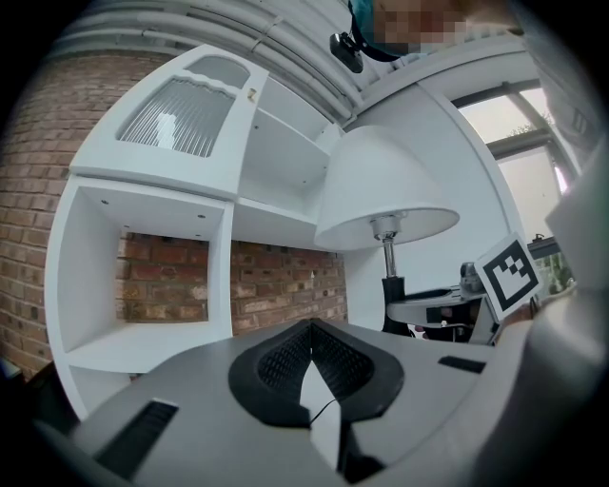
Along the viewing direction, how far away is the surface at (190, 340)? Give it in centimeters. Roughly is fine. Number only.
20
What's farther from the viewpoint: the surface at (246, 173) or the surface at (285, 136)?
surface at (246, 173)
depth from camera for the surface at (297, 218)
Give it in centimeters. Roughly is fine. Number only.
32
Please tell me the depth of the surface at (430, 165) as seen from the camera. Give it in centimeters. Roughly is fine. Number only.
72
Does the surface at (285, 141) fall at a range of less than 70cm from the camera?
yes
